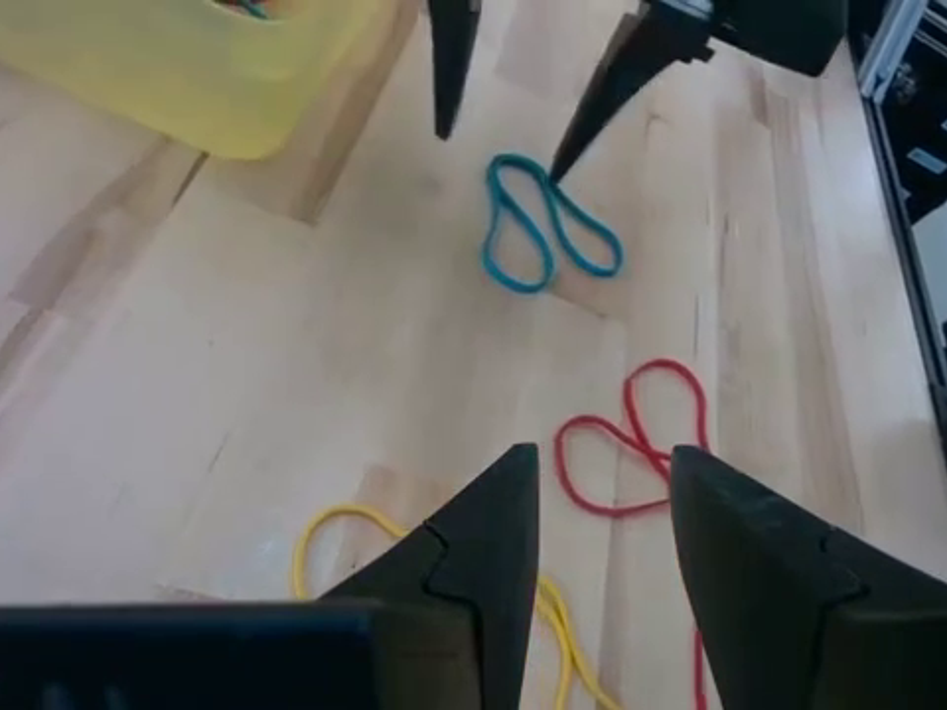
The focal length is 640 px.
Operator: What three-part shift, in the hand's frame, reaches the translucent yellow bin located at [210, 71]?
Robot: Left 4.6in / up 2.9in / forward 4.6in.
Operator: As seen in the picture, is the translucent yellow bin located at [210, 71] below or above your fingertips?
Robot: Above.
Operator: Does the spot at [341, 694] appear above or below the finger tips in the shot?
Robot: Below.
